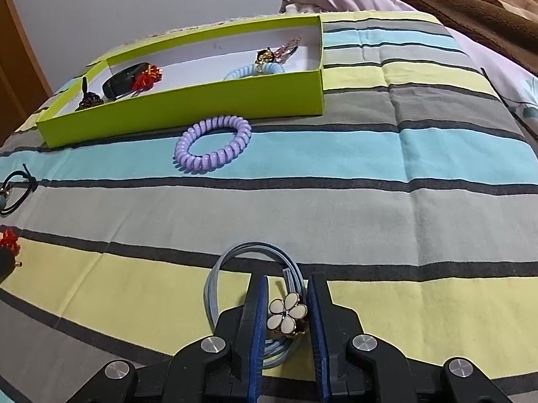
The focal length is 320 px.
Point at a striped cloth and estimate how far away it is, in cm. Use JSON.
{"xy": [415, 192], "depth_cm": 15.0}
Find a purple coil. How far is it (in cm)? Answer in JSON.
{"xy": [214, 160], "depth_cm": 18.3}
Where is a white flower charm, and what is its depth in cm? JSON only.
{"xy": [288, 314], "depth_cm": 11.0}
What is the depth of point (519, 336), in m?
0.092
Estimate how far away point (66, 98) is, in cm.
27.3
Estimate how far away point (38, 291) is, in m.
0.140
